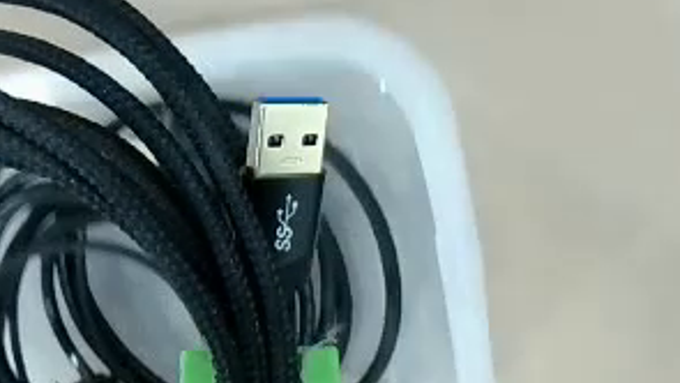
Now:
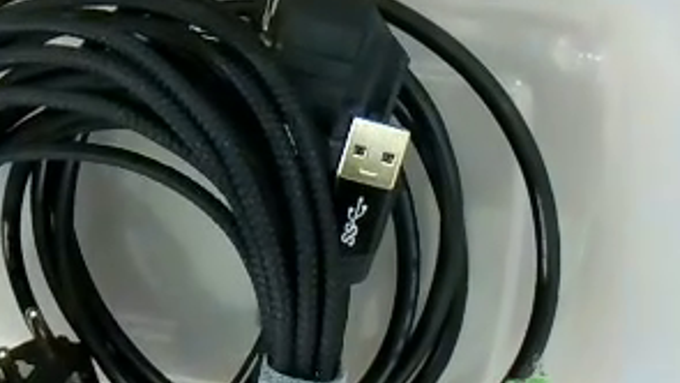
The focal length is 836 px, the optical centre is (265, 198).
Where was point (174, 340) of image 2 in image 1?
[168, 362]
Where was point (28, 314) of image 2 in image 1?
[73, 360]
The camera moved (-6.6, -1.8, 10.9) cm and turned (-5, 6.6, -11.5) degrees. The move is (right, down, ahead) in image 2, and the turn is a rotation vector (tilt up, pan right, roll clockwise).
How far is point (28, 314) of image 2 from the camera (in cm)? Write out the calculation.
Same point in image 1: (73, 360)
Lens distortion: too large to triangulate
Estimated depth ~ 26.8 cm
